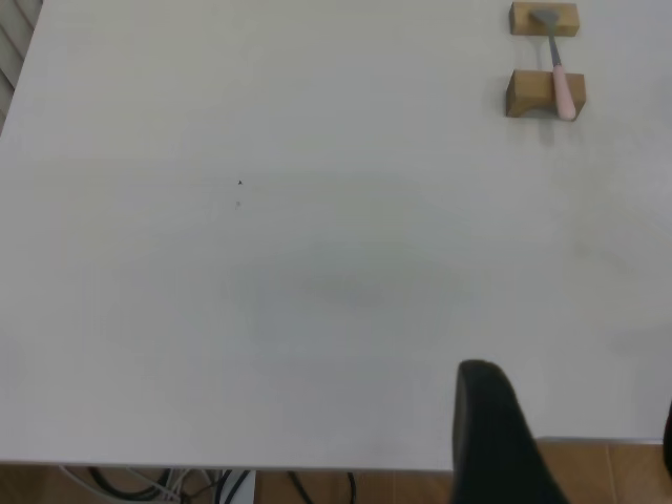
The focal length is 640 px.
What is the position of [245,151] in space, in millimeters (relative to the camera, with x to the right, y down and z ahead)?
(-85, -94, 561)

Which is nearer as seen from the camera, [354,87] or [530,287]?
[530,287]

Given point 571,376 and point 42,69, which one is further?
point 42,69

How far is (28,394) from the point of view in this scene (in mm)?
469

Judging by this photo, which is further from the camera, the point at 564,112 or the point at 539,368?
the point at 564,112

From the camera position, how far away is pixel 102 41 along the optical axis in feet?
2.026

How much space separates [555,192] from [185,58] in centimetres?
35.8

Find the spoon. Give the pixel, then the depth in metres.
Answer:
(563,79), 0.547 metres

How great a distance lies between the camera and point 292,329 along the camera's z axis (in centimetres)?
48.8

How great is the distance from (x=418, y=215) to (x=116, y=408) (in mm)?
275

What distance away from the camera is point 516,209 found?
53.2cm

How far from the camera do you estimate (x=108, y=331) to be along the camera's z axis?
48.9cm

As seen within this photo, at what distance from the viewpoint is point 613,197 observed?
0.536 m

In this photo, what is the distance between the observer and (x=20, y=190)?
545mm

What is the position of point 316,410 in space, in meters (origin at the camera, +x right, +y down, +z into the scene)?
(-0.019, 0.108, 0.461)

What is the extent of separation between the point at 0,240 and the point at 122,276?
0.107 m

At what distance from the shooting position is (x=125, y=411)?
1.517 ft

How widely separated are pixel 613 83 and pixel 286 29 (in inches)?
12.13
